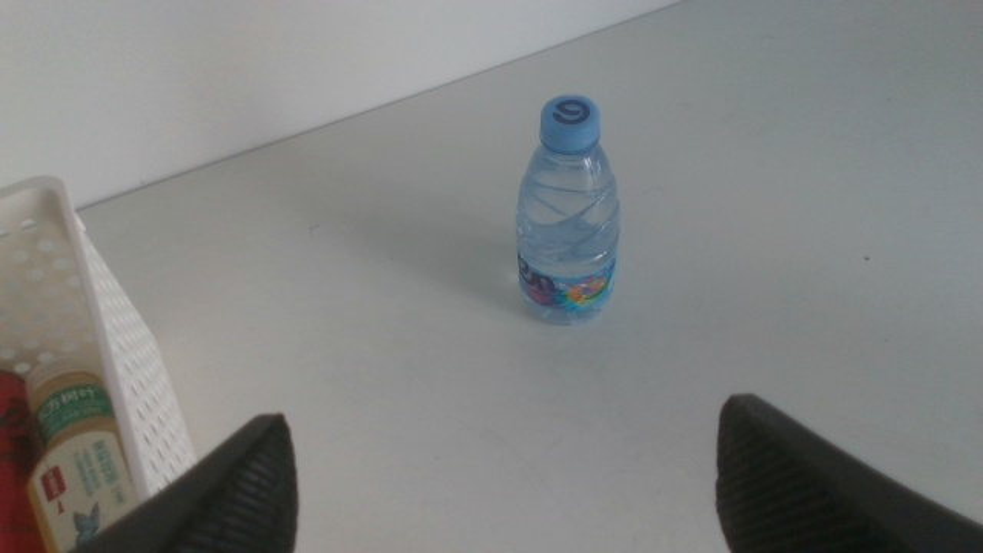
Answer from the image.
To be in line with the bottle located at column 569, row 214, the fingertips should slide 1.6 in right.
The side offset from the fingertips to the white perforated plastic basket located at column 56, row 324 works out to 10.6 in left.
